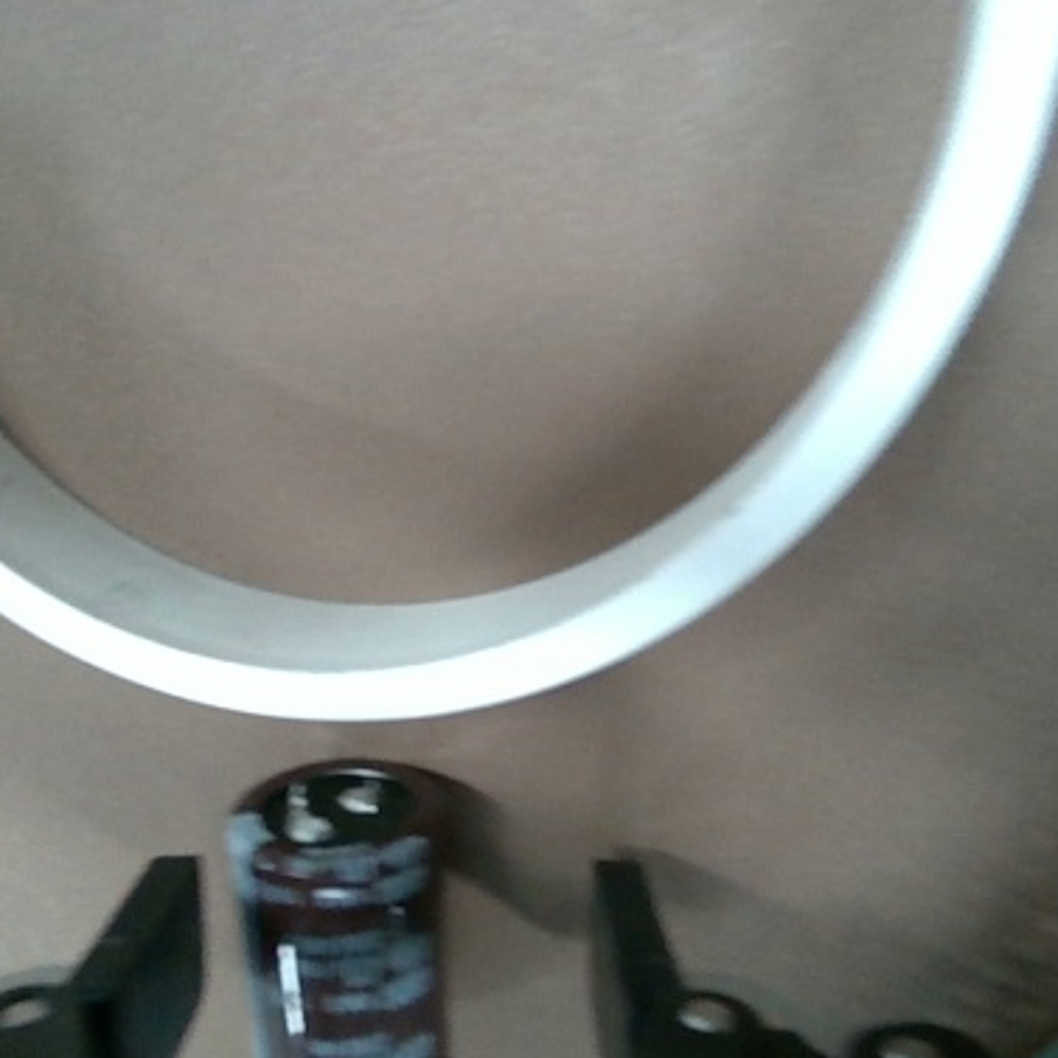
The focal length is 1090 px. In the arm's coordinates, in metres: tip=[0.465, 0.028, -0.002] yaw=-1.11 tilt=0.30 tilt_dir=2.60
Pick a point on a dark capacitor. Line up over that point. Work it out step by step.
Dark capacitor: pixel (349, 963)
Spot straight below the gripper: (392, 950)
Error right in the image ≈ 0.000 m
Error up in the image ≈ 0.010 m
Image right, in the arm's axes = (cos(yaw), sin(yaw)) = (cos(-1.11), sin(-1.11)) = (0.445, -0.896)
Image up, in the arm's axes = (-sin(yaw), cos(yaw)) = (0.896, 0.445)
Move = error right × image right + error up × image up = 0.000 × (0.445, -0.896) + 0.010 × (0.896, 0.445) = (0.009, 0.004) m
Goal = tip + move = (0.465, 0.028) + (0.009, 0.004) = (0.474, 0.032) m
Length of the move = √(0.009² + 0.004²) = 0.010 m
Lined up before moving (within 0.02 m)? 0.010 < 0.02, so yes
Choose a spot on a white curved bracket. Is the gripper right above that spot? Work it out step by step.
White curved bracket: pixel (315, 655)
Spot straight below the gripper: (392, 950)
Error right in the image ≈ -0.005 m
Error up in the image ≈ 0.051 m
Image right, in the arm's axes = (cos(yaw), sin(yaw)) = (cos(-1.11), sin(-1.11)) = (0.445, -0.896)
Image up, in the arm's axes = (-sin(yaw), cos(yaw)) = (0.896, 0.445)
Move = error right × image right + error up × image up = -0.005 × (0.445, -0.896) + 0.051 × (0.896, 0.445) = (0.043, 0.027) m
Goal = tip + move = (0.465, 0.028) + (0.043, 0.027) = (0.508, 0.055) m
Length of the move = √(0.043² + 0.027²) = 0.051 m
Lined up (within 0.02 m)? 0.051 ≥ 0.02, so no
